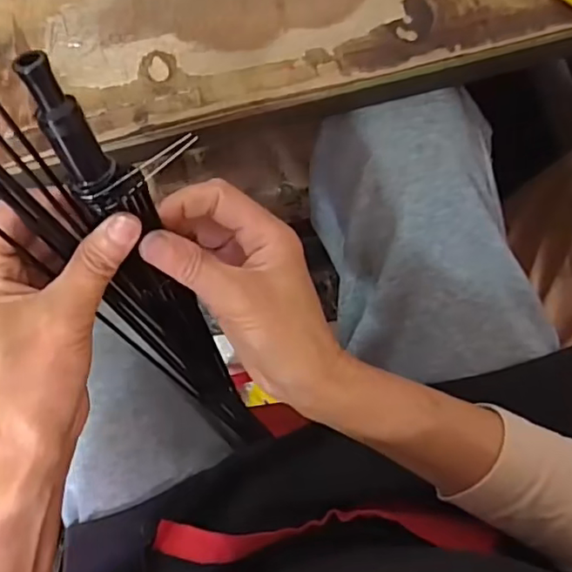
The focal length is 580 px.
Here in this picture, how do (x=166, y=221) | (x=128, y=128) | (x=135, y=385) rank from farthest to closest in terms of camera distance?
(x=135, y=385)
(x=128, y=128)
(x=166, y=221)

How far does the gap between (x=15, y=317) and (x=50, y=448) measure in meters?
0.062

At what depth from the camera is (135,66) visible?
1.231ft

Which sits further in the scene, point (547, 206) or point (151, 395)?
point (547, 206)

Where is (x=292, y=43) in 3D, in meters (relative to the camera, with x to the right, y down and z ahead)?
(0.003, -0.161, 0.375)

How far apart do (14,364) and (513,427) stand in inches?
10.64

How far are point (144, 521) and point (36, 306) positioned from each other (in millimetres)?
236

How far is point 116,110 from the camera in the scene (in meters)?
0.371

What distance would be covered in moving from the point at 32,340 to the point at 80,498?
24.3cm

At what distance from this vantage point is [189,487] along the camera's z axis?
17.58 inches

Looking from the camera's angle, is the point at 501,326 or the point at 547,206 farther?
the point at 547,206

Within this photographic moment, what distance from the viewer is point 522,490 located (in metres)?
0.339

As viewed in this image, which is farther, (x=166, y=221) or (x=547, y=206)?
(x=547, y=206)

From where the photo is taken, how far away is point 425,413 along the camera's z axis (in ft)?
1.055

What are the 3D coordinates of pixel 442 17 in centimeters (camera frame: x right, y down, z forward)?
(10.0, -17.4, 37.3)

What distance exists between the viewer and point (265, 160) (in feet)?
3.586

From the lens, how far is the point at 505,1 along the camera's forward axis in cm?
37.3

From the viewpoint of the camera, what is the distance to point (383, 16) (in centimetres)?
37.4

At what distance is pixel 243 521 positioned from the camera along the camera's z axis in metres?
0.458

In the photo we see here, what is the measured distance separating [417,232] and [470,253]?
4.1cm

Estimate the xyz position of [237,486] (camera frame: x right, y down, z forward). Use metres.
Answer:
(-0.041, 0.156, 0.463)

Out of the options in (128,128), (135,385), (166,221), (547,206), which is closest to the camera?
(166,221)

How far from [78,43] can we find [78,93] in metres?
0.036
